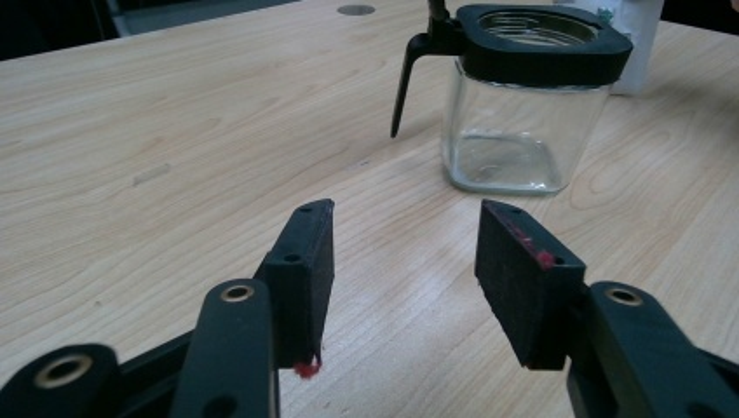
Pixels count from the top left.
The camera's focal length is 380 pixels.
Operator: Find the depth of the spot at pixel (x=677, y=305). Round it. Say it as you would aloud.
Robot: Sixteen centimetres.
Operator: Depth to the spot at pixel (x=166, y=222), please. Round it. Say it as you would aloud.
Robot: Twenty centimetres.
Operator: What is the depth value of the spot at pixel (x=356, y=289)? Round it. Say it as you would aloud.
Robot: Seventeen centimetres.
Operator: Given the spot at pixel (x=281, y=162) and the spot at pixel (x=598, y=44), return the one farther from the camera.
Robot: The spot at pixel (x=281, y=162).
